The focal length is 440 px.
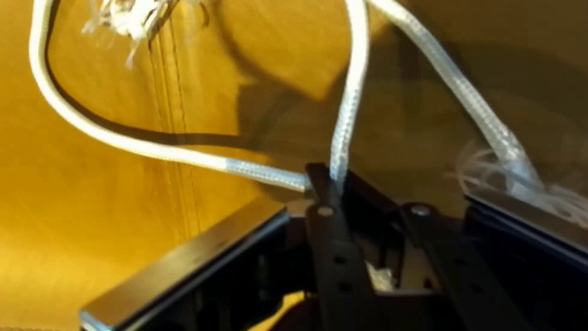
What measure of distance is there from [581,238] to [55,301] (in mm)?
259

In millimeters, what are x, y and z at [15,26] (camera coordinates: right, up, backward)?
(-124, 62, -185)

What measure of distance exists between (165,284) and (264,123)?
0.367ft

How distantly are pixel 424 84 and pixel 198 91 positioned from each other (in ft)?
0.314

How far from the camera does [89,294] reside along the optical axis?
0.825ft

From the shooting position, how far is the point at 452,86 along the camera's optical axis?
179 mm

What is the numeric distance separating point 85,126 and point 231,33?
8.5cm

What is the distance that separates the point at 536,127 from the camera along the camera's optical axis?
0.613ft

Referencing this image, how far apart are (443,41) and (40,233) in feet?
0.749

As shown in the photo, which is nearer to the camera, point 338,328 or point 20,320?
point 338,328

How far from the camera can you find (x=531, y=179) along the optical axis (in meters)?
0.195

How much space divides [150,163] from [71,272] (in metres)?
0.093

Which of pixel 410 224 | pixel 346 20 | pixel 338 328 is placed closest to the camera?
pixel 338 328

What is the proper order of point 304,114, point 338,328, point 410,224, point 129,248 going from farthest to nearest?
1. point 129,248
2. point 304,114
3. point 410,224
4. point 338,328

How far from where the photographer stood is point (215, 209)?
0.721 feet

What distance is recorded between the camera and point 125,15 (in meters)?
0.176

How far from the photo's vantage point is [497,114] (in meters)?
0.186

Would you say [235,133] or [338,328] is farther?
[235,133]

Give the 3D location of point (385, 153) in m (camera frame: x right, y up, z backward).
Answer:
(0.041, 0.005, -0.201)

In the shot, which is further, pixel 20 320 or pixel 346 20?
pixel 20 320

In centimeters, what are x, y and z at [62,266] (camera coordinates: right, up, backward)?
(-13.4, -5.8, -24.8)

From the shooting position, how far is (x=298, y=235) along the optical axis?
12.8 cm

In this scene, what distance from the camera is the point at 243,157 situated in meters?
0.203
